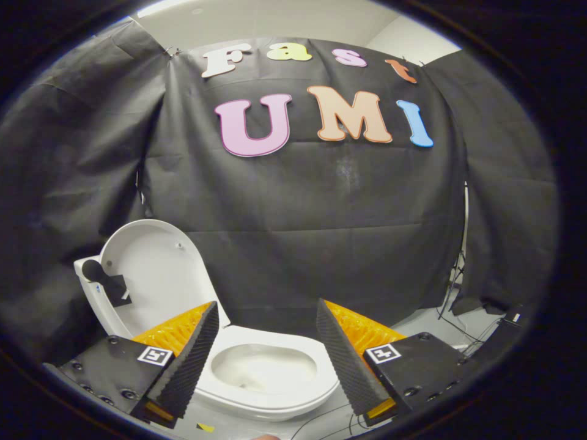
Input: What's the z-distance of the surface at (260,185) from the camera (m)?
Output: About 0.695 meters.
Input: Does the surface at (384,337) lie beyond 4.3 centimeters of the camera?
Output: yes
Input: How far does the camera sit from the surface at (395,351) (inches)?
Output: It's roughly 2.5 inches from the lens.
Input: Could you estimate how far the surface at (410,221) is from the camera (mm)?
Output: That's 714 millimeters.
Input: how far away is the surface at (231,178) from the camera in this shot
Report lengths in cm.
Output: Maybe 69.4 centimeters.
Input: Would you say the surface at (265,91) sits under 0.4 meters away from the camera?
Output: no
